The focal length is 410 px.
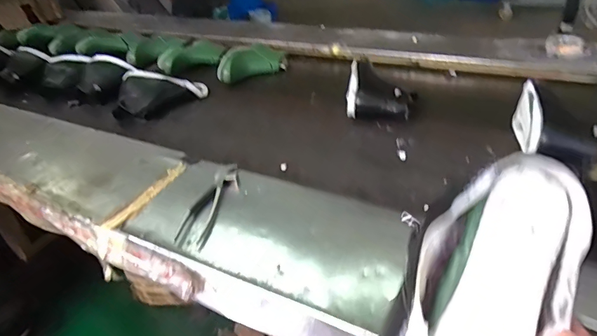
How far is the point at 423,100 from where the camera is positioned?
0.982 m

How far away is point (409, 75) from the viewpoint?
114.4 cm

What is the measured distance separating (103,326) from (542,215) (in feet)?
4.630

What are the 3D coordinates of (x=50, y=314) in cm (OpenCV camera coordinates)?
(-80.8, 47.5, 134.4)

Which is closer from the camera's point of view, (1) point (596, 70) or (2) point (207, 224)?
(2) point (207, 224)

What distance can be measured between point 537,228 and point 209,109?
88.6cm

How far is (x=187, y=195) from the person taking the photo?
713mm

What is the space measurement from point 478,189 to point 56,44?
146.8cm

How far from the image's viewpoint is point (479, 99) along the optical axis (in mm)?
1031

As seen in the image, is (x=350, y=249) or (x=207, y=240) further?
(x=207, y=240)

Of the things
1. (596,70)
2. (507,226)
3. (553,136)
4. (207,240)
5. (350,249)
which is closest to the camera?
(507,226)

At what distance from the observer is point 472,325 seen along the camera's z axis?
0.267 metres

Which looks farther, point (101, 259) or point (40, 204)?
point (40, 204)

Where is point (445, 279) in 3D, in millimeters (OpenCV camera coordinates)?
(100, 76, 282)

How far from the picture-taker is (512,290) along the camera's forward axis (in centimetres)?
27.0

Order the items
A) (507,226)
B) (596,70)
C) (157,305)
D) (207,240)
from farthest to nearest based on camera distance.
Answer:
(157,305)
(596,70)
(207,240)
(507,226)

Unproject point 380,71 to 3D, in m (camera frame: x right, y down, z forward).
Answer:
(0.224, -0.262, 1.125)

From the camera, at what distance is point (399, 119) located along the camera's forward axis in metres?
0.897

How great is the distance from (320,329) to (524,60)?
886 millimetres

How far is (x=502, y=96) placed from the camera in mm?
1039

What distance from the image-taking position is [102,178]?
78.1 centimetres

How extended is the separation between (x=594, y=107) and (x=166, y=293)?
1239 mm

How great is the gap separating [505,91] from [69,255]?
147.1cm
